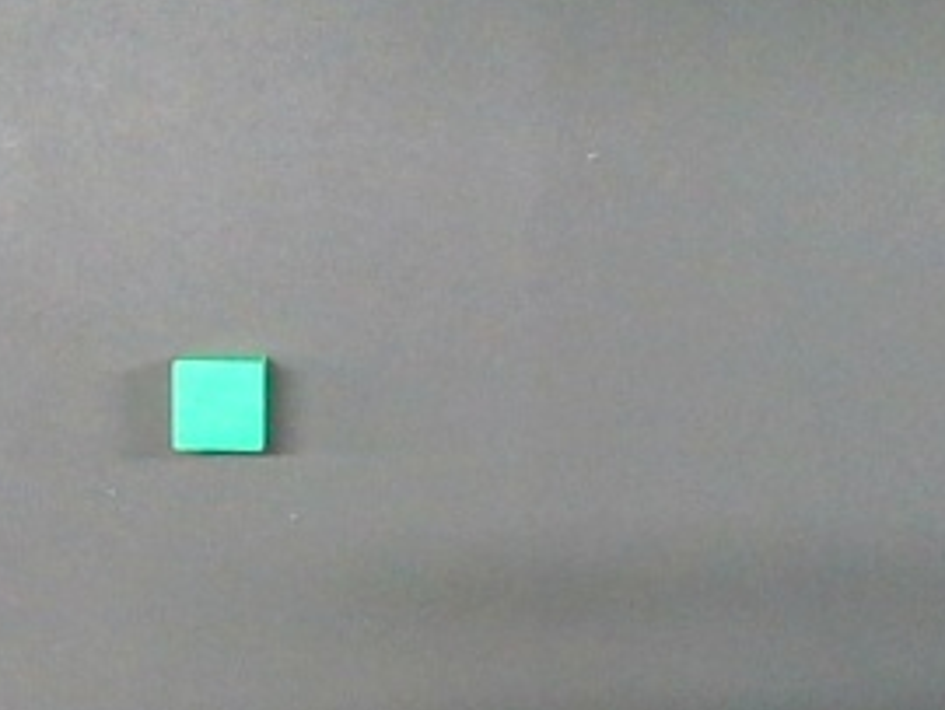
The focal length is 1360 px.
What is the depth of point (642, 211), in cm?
54.6
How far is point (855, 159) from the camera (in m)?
0.541
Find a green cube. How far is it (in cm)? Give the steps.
Location: (222, 396)
Opposite edges: (173, 405), (267, 405)
Apparent size = 267 - 173 = 94 px
True size ≈ 3.9 cm
Depth = focal length * true size / apparent size = 1360 * 3.9 / 94 = 56.4 cm
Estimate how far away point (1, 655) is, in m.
0.583
